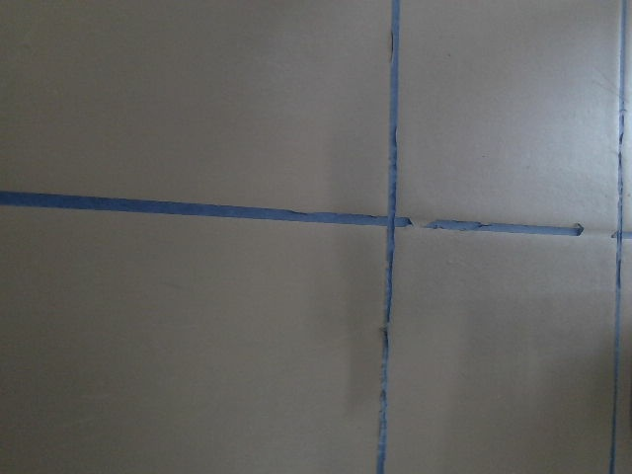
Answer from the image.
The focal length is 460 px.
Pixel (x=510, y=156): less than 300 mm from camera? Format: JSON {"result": false}
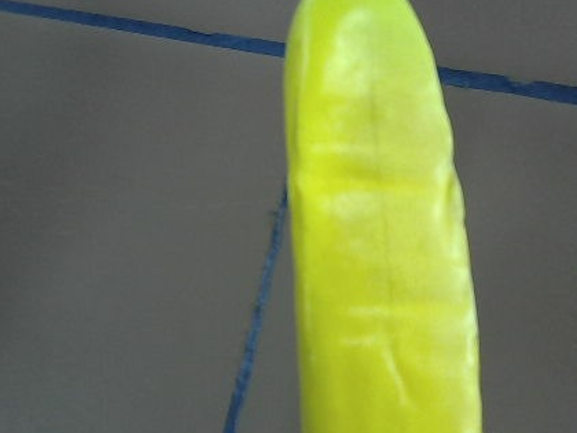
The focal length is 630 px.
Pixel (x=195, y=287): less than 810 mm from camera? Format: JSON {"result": true}
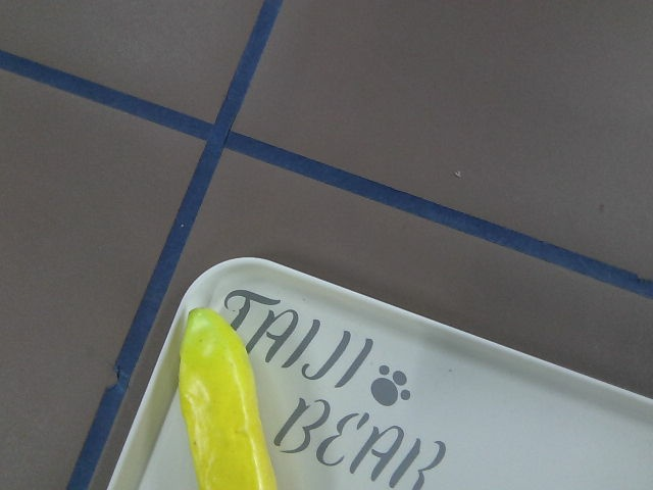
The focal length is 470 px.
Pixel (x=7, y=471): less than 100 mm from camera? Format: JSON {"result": false}
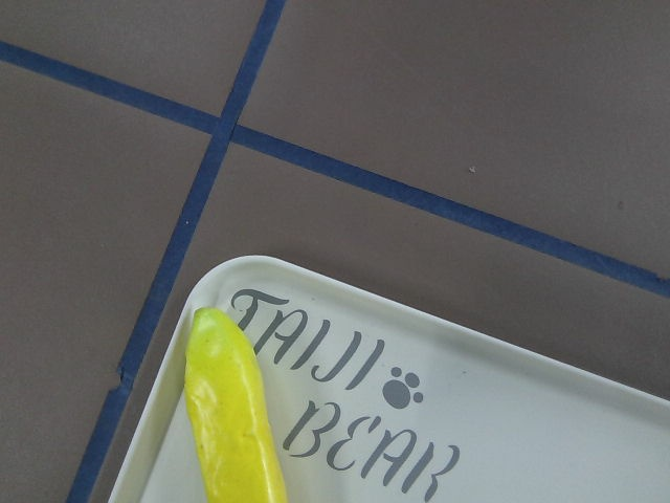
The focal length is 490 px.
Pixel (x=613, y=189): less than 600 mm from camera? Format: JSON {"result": true}
